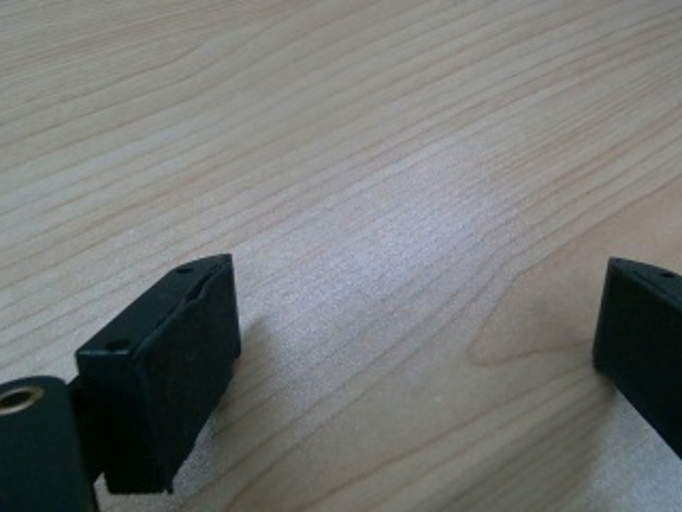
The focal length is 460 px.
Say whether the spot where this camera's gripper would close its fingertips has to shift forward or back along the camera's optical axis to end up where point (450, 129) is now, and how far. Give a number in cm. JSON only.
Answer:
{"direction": "forward", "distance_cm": 2.2}

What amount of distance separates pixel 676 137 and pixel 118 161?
0.162 metres

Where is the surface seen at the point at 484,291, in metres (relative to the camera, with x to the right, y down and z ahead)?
(0.035, 0.009, 0.111)

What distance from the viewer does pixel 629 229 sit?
0.383ft

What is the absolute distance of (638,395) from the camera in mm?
75

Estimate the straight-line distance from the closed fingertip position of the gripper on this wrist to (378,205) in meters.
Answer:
0.025

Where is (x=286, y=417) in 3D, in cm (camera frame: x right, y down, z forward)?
(-1.1, 3.4, 10.0)

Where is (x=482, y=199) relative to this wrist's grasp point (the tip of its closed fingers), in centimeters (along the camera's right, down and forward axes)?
(2.1, -2.3, 1.1)

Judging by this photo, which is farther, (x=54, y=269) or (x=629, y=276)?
(x=54, y=269)

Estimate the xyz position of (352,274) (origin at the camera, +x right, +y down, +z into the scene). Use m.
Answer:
(0.003, 0.004, 0.115)

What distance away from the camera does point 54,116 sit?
0.466 feet

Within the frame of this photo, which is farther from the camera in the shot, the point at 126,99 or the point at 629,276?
the point at 126,99

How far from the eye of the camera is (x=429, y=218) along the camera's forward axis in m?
0.121

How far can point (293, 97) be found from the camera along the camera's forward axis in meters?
0.143

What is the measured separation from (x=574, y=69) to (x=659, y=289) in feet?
0.339

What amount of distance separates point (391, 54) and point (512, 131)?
4.8 centimetres

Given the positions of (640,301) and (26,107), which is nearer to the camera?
(640,301)

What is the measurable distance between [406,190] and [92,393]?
87 millimetres

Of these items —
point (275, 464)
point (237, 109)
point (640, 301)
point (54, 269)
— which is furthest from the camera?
point (237, 109)

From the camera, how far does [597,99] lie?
0.453 ft

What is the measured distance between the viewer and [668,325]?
0.217ft

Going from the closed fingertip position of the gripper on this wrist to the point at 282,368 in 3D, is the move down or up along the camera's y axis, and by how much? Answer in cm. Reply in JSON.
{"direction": "down", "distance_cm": 1.8}

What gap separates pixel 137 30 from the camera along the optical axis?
15.9 cm

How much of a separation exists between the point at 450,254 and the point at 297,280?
0.039m

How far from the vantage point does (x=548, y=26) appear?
15.4 centimetres

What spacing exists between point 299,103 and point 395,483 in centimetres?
10.7

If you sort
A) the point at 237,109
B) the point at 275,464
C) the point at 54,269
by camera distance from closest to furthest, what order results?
the point at 275,464, the point at 54,269, the point at 237,109
